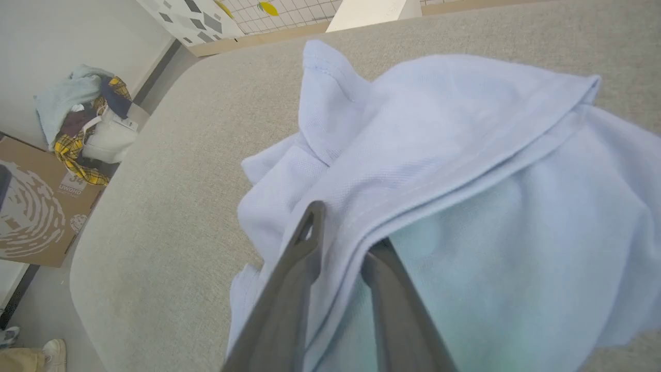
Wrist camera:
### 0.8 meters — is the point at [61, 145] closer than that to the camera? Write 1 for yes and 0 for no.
0

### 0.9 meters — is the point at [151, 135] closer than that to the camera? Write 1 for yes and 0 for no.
1

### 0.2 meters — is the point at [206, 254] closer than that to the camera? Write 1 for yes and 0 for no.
0

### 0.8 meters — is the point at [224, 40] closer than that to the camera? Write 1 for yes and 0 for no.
0

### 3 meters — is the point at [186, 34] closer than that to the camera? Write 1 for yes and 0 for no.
1

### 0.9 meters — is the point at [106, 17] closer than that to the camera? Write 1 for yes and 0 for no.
0

